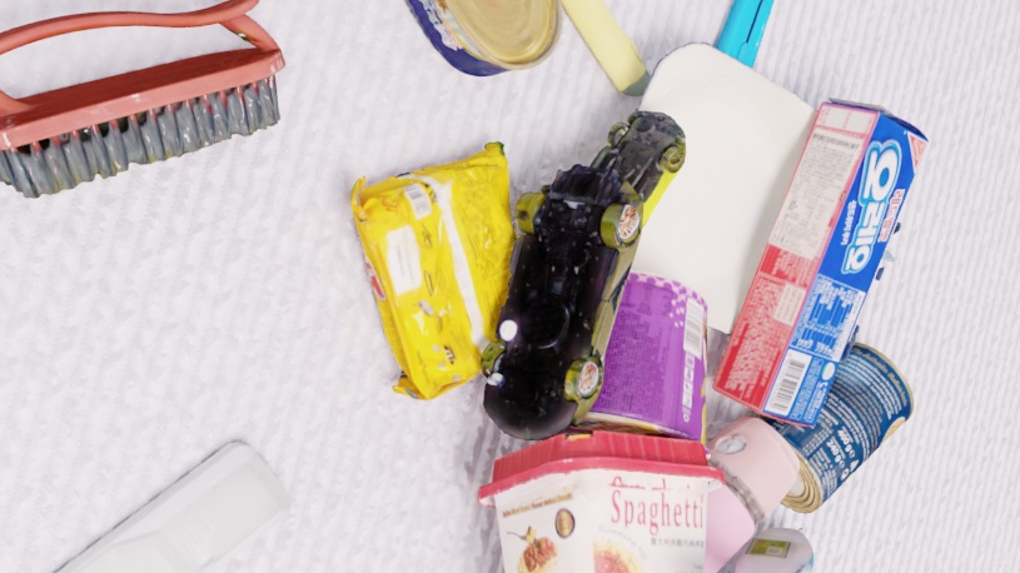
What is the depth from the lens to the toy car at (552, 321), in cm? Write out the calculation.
Edge pixels: (598, 167), (521, 440)
Real span across the view: about 15.7 cm
Apparent span = sqrt((598 - 521)^2 + (440 - 167)^2) = 284 px
Focal length: about 1150 px
Distance from the camera = focal length * real span / apparent span = 1150 * 15.7 / 284 = 63.6 cm
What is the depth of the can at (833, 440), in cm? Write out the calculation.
Edge pixels: (782, 501), (904, 379)
Real span across the view: about 12.4 cm
Apparent span = sqrt((904 - 782)^2 + (501 - 379)^2) = 173 px
Distance from the camera = focal length * real span / apparent span = 1150 * 12.4 / 173 = 82.4 cm
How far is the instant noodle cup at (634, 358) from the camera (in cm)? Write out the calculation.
Edge pixels: (642, 273), (642, 432)
Real span across the view: about 9.7 cm
Apparent span = 432 - 273 = 159 px
Distance from the camera = focal length * real span / apparent span = 1150 * 9.7 / 159 = 70.2 cm
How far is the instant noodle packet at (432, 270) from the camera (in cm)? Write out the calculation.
Edge pixels: (432, 165), (432, 398)
Real span across the view: about 13.2 cm
Apparent span = 398 - 165 = 233 px
Distance from the camera = focal length * real span / apparent span = 1150 * 13.2 / 233 = 65.2 cm
